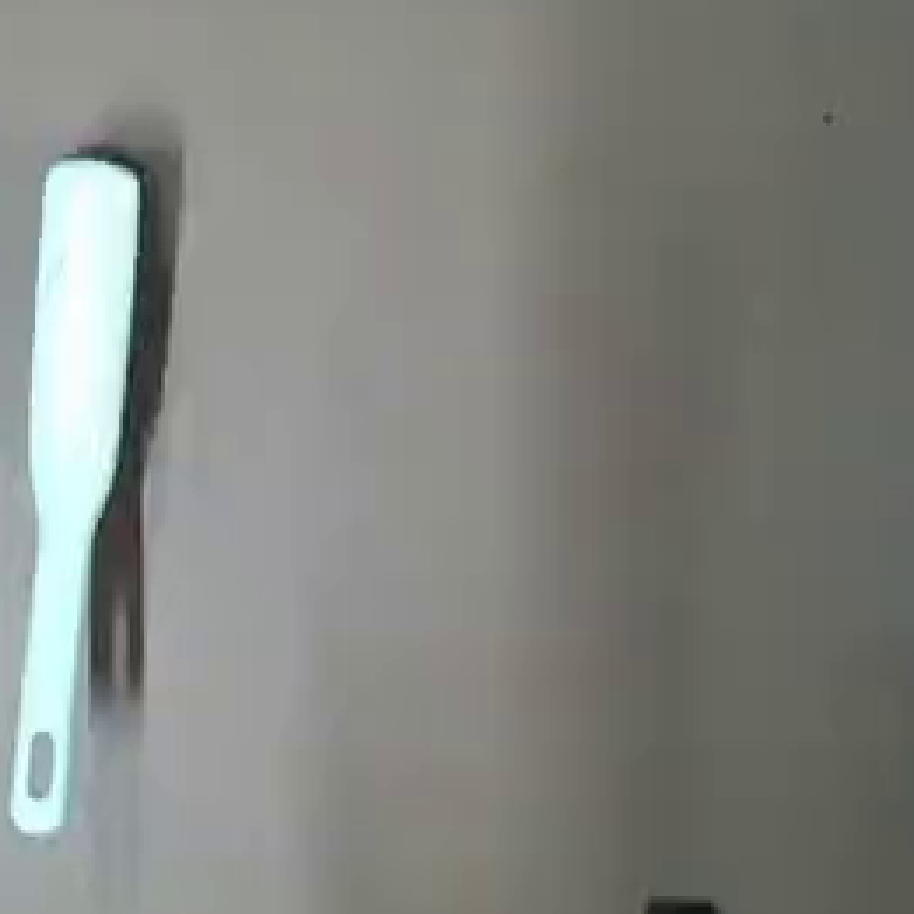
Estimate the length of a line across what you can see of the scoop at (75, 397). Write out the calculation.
True size ≈ 27.8 cm
Opposite edges: (41, 836), (95, 159)
Size in pixels = sqrt((95 - 41)^2 + (836 - 159)^2) = 679 px
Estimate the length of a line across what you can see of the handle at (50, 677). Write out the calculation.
True size ≈ 12.4 cm
Opposite edges: (36, 836), (64, 536)
Size in pixels = sqrt((64 - 36)^2 + (836 - 536)^2) = 301 px
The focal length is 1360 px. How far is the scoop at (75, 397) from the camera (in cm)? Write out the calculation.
Distance from the camera = focal length * true size / size in pixels = 1360 * 27.8 / 679 = 55.7 cm
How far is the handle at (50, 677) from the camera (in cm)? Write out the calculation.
Distance from the camera = focal length * true size / size in pixels = 1360 * 12.4 / 301 = 56.0 cm
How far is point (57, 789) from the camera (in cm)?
55.9
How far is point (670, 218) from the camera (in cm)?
59.9
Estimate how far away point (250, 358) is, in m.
0.612
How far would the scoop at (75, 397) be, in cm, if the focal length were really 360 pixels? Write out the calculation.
Distance from the camera = focal length * true size / size in pixels = 360 * 27.8 / 679 = 14.7 cm
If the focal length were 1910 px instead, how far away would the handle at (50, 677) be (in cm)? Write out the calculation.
Distance from the camera = focal length * true size / size in pixels = 1910 * 12.4 / 301 = 78.7 cm
